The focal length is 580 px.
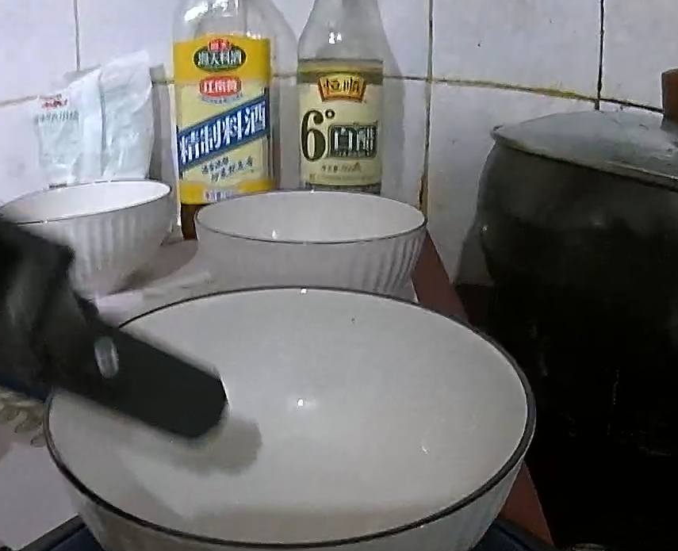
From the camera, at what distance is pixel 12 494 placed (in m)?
0.175

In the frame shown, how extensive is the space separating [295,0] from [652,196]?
34.4 cm

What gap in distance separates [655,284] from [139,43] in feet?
1.447

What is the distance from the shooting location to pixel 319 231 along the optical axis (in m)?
0.355

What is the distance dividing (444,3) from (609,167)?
0.923 ft

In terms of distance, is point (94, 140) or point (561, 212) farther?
point (94, 140)

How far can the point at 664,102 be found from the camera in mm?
318

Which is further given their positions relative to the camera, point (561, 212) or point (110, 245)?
point (110, 245)

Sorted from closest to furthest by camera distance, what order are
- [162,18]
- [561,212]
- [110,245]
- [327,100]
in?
[561,212]
[110,245]
[327,100]
[162,18]

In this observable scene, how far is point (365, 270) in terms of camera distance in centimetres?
26.7

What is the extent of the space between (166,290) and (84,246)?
0.065 meters

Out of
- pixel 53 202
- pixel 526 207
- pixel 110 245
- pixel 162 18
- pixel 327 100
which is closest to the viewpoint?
pixel 526 207

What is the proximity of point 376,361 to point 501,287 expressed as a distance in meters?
0.186

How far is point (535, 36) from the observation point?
46.4cm

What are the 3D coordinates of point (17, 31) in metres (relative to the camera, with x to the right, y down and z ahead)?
(-0.288, -0.244, 0.463)

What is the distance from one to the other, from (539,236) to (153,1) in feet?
1.241

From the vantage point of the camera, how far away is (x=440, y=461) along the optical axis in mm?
150

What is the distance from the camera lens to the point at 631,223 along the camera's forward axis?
24.1cm

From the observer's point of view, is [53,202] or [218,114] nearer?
[53,202]

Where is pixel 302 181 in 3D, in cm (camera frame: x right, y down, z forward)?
(-2.8, -7.4, 46.0)

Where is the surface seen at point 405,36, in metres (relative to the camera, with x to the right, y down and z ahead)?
(0.058, -0.203, 0.470)

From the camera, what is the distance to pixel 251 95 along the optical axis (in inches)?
16.95

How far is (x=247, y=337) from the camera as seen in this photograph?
0.586 ft
